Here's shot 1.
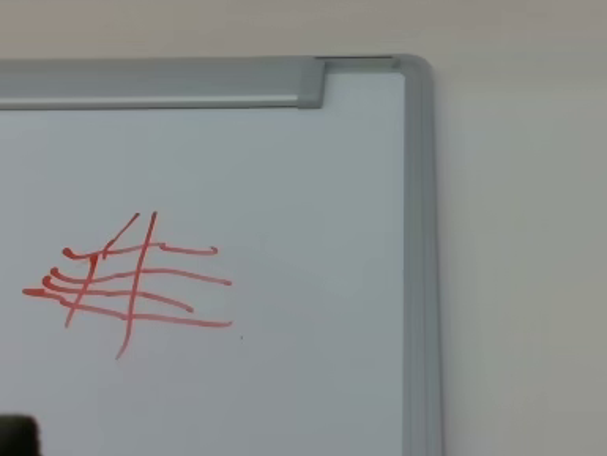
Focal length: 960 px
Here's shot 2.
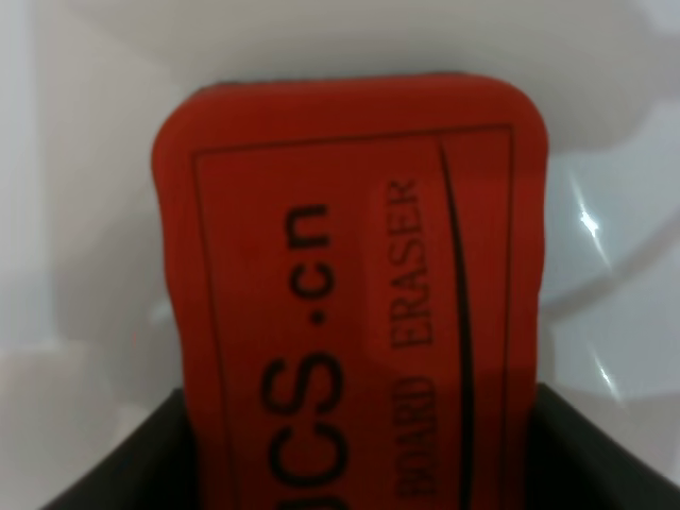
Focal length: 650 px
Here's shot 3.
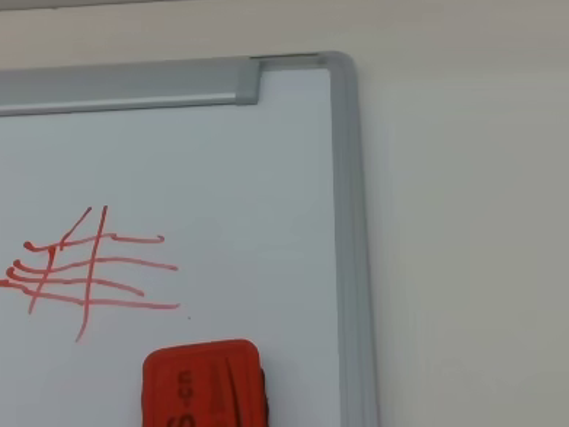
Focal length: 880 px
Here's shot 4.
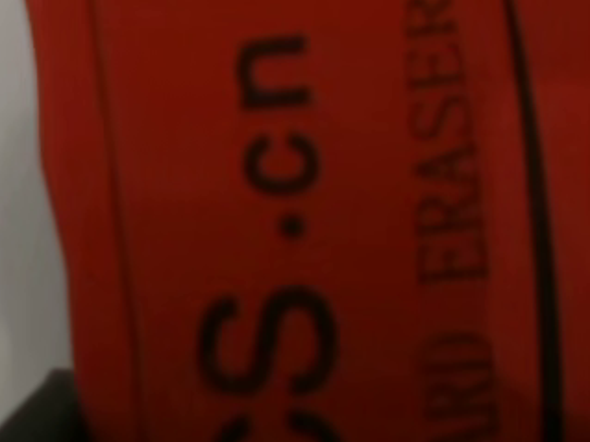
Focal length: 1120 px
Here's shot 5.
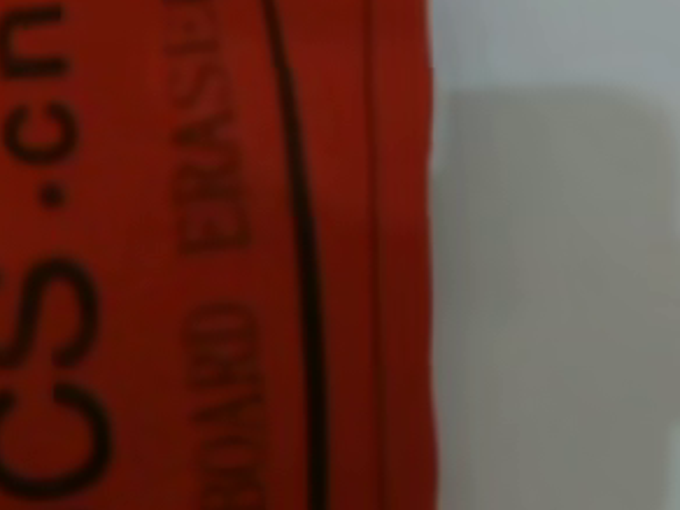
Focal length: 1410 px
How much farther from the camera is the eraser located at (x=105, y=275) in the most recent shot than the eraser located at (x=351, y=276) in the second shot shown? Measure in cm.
3.3 centimetres

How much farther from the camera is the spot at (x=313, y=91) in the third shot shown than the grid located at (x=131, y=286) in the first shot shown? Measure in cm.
9.3 centimetres

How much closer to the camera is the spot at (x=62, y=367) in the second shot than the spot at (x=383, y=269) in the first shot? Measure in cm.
37.4 centimetres

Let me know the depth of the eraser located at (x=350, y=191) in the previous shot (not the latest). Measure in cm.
9.2 centimetres

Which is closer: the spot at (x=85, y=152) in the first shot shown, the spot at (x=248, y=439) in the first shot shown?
the spot at (x=248, y=439) in the first shot shown

